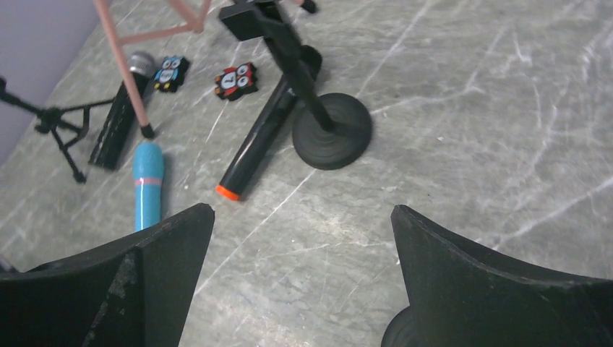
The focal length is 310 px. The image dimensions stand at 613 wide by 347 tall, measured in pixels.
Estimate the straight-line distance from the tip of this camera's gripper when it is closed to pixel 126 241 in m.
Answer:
0.07

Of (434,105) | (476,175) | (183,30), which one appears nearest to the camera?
(476,175)

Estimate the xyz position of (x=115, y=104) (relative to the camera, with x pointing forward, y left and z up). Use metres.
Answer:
(0.555, 0.351, 0.121)

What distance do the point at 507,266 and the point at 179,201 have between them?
47.5 centimetres

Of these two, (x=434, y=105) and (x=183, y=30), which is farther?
(x=183, y=30)

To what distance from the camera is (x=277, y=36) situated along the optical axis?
0.728 feet

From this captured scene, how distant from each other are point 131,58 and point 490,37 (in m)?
0.59

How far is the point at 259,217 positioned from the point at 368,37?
30.6cm

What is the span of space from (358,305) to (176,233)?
28.0 centimetres

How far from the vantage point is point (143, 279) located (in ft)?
0.30

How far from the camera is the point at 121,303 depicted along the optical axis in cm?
8.1

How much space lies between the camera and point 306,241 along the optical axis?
0.39m

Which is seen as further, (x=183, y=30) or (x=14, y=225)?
(x=14, y=225)

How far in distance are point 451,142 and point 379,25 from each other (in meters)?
0.22

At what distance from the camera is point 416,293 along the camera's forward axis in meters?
0.12

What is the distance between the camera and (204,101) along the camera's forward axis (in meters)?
0.54

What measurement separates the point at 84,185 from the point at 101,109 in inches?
6.44

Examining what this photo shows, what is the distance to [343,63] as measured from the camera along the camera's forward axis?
464 mm

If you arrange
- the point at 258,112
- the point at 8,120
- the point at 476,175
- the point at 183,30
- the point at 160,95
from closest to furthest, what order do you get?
the point at 476,175
the point at 258,112
the point at 183,30
the point at 160,95
the point at 8,120

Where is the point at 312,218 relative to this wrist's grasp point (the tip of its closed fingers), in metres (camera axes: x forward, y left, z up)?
(0.247, -0.006, -0.040)

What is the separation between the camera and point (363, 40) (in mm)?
465

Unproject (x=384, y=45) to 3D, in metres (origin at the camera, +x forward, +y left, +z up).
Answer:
(0.450, -0.105, 0.182)

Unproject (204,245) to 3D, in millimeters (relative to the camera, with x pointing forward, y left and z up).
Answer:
(141, 49, -33)

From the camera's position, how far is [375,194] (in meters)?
0.38

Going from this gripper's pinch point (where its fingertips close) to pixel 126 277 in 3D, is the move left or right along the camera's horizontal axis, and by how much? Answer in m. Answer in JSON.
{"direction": "left", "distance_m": 0.044}

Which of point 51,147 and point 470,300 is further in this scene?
point 51,147

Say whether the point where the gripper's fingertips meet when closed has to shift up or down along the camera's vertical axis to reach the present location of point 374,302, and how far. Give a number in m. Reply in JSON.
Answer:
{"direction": "down", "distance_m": 0.122}
